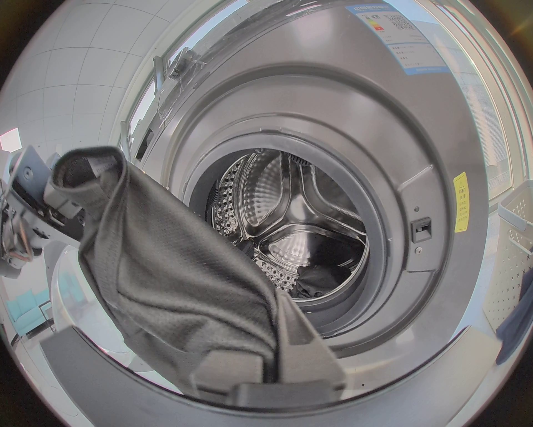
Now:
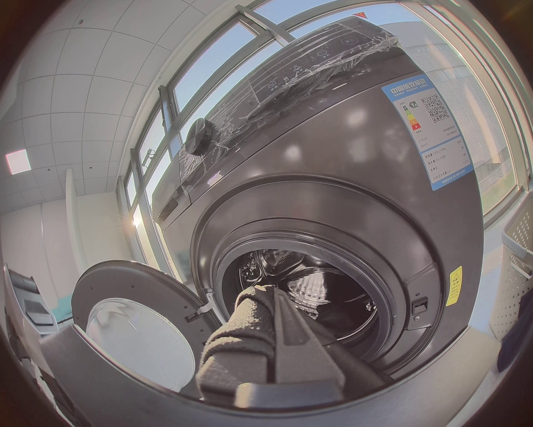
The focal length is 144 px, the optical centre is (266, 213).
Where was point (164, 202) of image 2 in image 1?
[141, 137]
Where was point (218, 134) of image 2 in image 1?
[197, 57]
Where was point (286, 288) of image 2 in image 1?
[266, 251]
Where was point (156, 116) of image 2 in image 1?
[149, 87]
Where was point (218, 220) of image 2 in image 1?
[187, 138]
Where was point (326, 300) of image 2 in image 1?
[308, 265]
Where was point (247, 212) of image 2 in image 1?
[215, 120]
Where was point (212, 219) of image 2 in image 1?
[182, 139]
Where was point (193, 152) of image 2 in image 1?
[172, 75]
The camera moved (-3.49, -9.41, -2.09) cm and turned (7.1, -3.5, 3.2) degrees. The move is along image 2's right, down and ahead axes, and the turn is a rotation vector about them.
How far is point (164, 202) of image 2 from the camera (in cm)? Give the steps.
In image 1: (141, 137)
Lens distortion: too large to triangulate
Depth by eye: about 28.0 cm
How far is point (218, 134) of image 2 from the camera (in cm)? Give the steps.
In image 1: (197, 57)
Lens distortion: too large to triangulate
Depth by eye: about 17.8 cm
